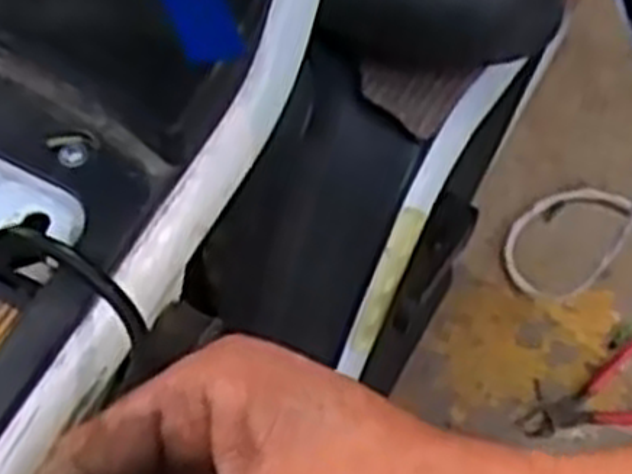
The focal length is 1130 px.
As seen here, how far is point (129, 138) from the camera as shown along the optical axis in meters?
0.383

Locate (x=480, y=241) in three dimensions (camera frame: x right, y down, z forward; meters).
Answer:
(0.140, 0.004, 0.955)

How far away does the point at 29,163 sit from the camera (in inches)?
15.00

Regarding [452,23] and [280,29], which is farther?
[452,23]

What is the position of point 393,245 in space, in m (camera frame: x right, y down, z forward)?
(0.040, 0.004, 0.575)

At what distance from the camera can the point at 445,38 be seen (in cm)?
54.3

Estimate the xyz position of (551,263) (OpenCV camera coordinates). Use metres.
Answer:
(0.199, 0.022, 0.948)

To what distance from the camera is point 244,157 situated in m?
0.402

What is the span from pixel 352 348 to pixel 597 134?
0.524 m

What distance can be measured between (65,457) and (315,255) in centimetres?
30.4

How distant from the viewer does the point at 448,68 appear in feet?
1.831

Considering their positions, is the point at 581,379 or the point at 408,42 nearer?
the point at 408,42

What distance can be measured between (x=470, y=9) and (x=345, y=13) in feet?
0.197

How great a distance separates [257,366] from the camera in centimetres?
27.3

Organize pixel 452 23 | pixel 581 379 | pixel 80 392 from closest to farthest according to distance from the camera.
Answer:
pixel 80 392
pixel 452 23
pixel 581 379

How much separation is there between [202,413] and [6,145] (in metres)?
0.154

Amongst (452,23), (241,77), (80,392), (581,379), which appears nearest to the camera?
(80,392)

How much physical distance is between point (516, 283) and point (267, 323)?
0.428 m

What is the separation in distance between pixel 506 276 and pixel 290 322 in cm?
41.7

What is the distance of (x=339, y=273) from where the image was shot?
570 mm

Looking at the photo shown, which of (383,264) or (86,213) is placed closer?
(86,213)

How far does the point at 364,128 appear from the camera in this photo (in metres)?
0.570

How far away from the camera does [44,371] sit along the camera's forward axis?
0.347 meters
